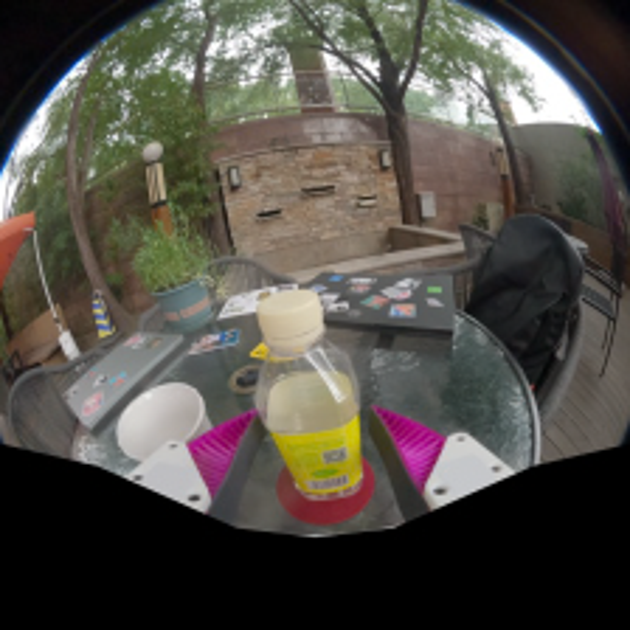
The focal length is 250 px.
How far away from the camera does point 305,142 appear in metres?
2.733

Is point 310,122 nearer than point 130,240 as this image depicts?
No

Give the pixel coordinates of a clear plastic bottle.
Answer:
[313, 389]

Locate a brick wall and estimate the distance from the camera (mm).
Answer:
(310, 184), 2963 mm

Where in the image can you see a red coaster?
(336,504)

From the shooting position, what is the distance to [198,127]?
180.8 centimetres

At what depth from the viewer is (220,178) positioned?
2619mm

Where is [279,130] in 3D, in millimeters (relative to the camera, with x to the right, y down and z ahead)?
(-492, -2452, 2585)

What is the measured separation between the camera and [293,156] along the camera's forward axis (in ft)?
9.032

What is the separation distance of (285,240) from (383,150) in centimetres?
203.7

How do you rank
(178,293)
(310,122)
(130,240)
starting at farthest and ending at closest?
1. (310,122)
2. (130,240)
3. (178,293)

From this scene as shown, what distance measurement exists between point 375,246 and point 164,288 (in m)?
3.330

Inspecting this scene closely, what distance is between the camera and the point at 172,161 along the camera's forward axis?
1867 millimetres

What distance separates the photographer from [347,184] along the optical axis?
121.09 inches

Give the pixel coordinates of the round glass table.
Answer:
(465,381)

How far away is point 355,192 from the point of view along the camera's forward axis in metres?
3.150

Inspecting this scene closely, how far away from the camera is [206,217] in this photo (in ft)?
8.612

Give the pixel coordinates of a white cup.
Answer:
[158, 417]

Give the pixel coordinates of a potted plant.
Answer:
[170,265]

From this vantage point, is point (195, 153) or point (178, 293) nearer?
point (178, 293)

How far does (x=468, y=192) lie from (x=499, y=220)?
87.1 cm

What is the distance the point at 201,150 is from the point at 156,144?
21.28 inches

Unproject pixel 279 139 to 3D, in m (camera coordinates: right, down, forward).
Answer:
(-0.490, -2.325, 2.639)
